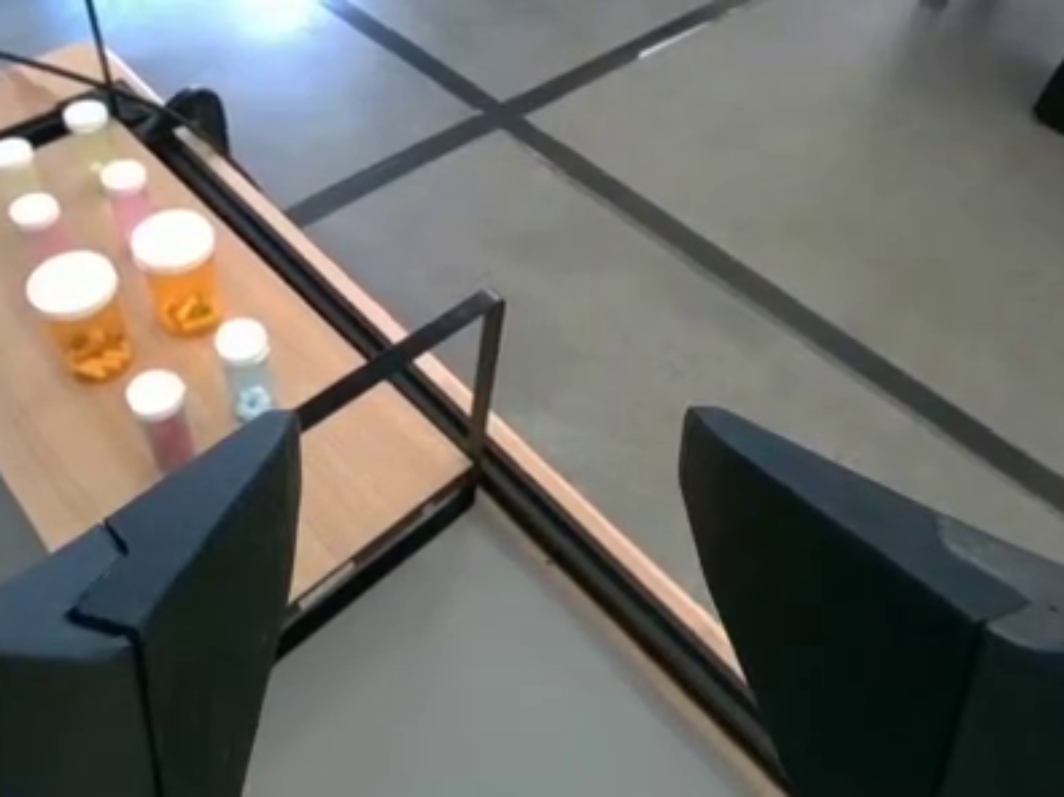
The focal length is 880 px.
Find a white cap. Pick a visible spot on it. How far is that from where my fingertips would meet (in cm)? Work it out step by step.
Where the fingertips would meet: pixel (505, 460), depth ≈ 10.9 cm
White cap: pixel (71, 284), depth ≈ 45.8 cm
Forward = object depth - fingertip depth = 45.8 - 10.9 = 34.9 cm
Right of the fingertips ≈ -19.3 cm
Down from the fingertips ≈ -3.3 cm
Straight-line distance = √(forward² + right² + down²) = √(34.9² + (-19.3)² + (-3.3)²) = 40.0 cm
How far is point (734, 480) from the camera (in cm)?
9.4
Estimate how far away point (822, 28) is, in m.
2.519
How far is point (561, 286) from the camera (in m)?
1.786
